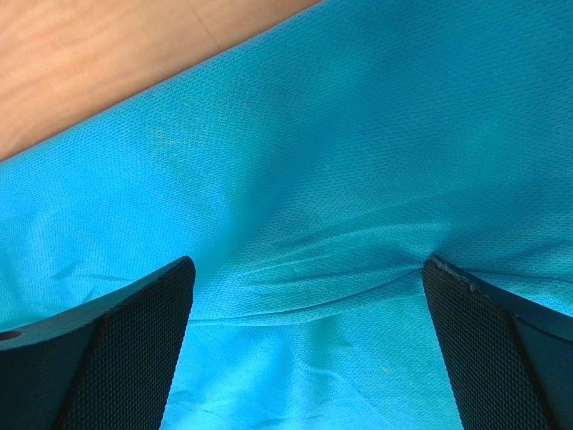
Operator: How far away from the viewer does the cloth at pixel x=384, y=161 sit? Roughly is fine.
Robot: 13 centimetres.
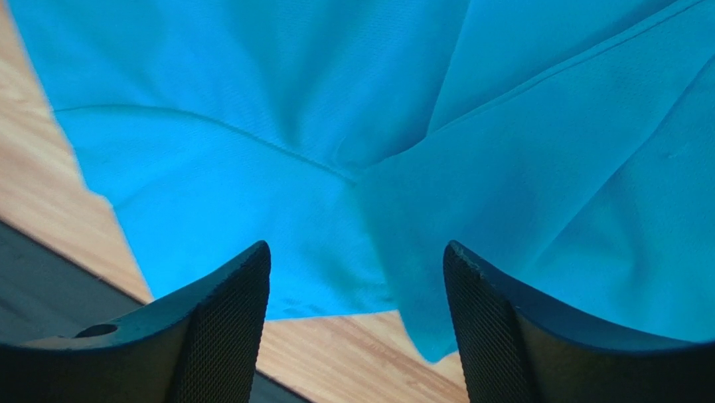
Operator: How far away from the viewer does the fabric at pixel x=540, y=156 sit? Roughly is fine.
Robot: 15 centimetres.
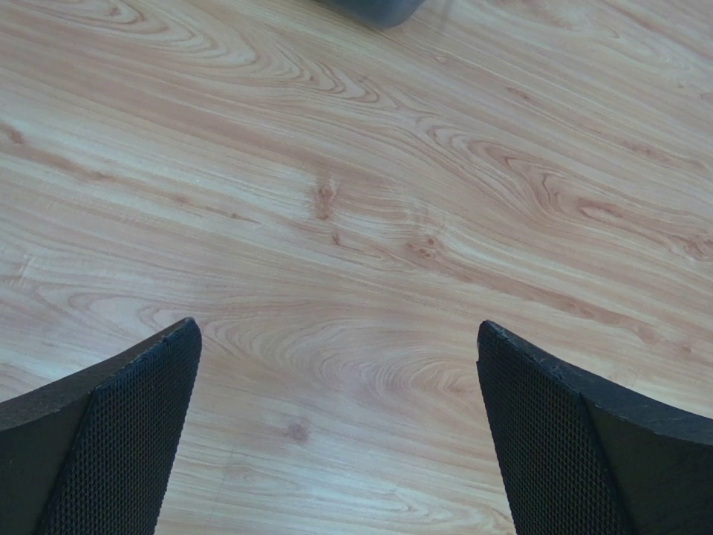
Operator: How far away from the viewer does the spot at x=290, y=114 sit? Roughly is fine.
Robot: 37 centimetres.
